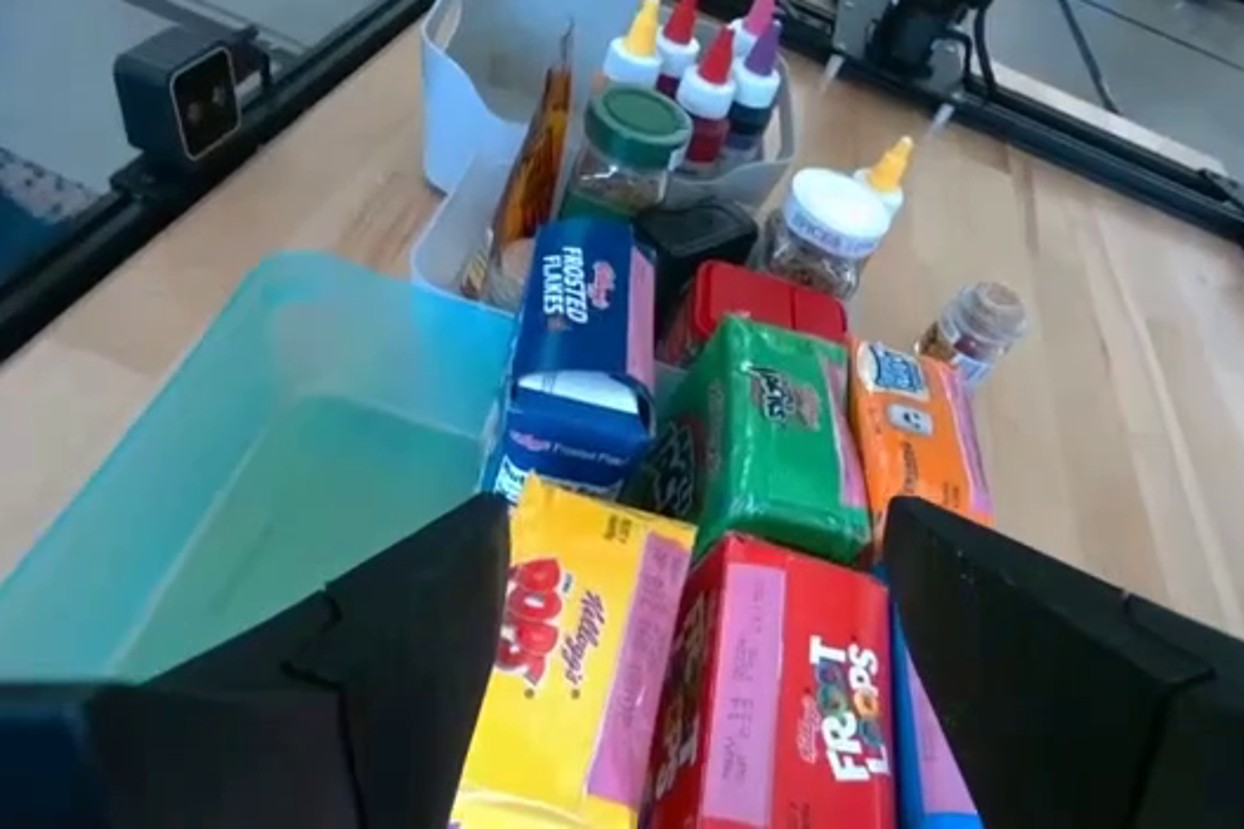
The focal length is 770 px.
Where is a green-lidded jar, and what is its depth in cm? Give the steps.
Location: (633, 145)
Edges: (581, 146), (670, 169)
Apparent size = √((670 - 581)² + (169 - 146)²) = 92 px
Physical size ≈ 3.9 cm
Depth = focal length · physical size / apparent size = 770 · 3.9 / 92 = 32.6 cm
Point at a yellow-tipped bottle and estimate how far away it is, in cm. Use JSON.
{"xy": [633, 62], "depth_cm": 36.7}
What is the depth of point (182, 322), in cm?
32.0
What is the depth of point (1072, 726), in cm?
6.8
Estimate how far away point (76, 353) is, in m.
0.30
